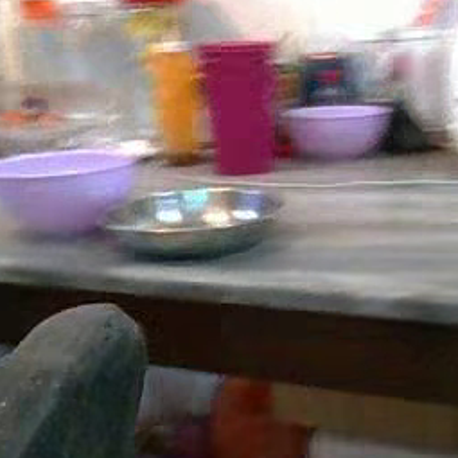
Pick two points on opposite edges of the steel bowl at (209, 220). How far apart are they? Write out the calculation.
Actual size ≈ 15.1 cm
Edges: (108, 220), (273, 220)
Apparent size = 273 - 108 = 165 px
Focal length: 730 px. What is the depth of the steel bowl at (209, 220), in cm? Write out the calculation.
Distance = focal length × actual size / apparent size = 730 × 15.1 / 165 = 66.8 cm
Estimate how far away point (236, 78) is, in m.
0.890
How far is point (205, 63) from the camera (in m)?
0.888
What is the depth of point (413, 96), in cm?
107.2
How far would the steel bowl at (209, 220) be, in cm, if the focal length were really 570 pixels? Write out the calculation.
Distance = focal length × actual size / apparent size = 570 × 15.1 / 165 = 52.2 cm
